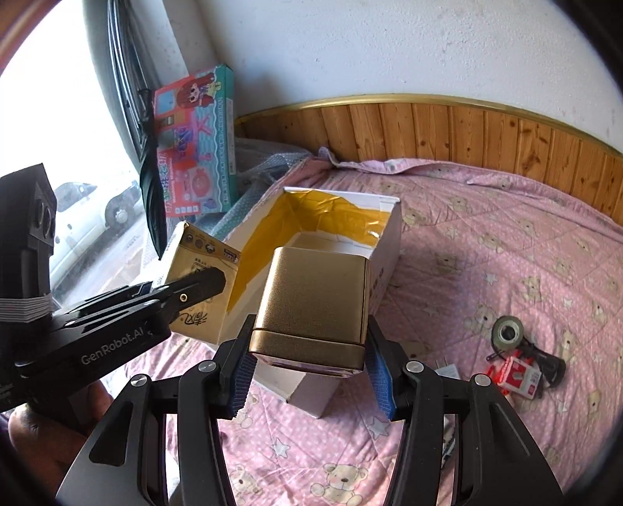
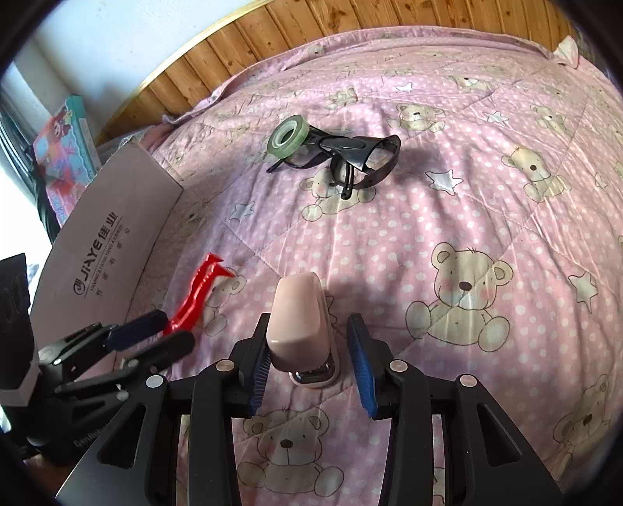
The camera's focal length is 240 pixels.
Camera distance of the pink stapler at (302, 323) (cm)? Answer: About 9.8cm
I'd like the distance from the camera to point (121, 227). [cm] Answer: About 22.4cm
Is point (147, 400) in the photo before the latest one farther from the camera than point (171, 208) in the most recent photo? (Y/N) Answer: N
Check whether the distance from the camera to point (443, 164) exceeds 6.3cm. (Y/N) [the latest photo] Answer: Y
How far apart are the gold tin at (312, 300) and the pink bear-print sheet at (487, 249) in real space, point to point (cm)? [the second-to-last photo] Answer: About 42.0cm
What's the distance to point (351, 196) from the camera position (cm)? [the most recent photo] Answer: About 17.4cm
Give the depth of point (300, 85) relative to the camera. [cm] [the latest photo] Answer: About 36.2cm
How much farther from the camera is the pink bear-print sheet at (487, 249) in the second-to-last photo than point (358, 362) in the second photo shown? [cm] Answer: 26.6cm
